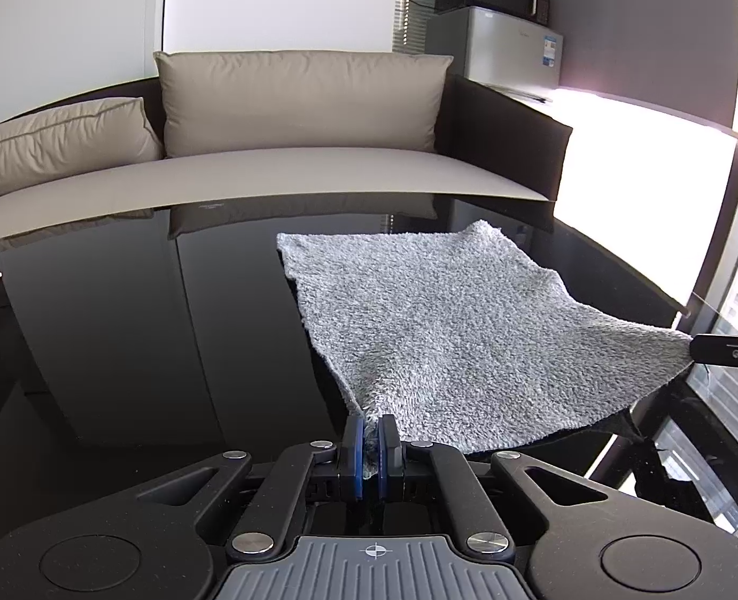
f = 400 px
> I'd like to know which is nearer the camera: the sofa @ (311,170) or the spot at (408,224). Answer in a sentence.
The spot at (408,224) is closer to the camera.
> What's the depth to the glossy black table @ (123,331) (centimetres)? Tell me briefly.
Roughly 26.6 centimetres.
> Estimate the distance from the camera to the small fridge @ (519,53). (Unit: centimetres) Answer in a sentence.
It's roughly 133.6 centimetres from the lens.
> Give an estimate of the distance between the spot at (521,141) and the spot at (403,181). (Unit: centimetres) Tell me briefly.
Best guess: 42.1 centimetres.
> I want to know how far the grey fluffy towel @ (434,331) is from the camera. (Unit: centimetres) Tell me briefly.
Approximately 27.2 centimetres.
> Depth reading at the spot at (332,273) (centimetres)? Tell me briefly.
33.5 centimetres or so.
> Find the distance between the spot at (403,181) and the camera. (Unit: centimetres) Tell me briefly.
Around 92.4 centimetres.
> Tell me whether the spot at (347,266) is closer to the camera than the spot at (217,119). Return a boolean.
true
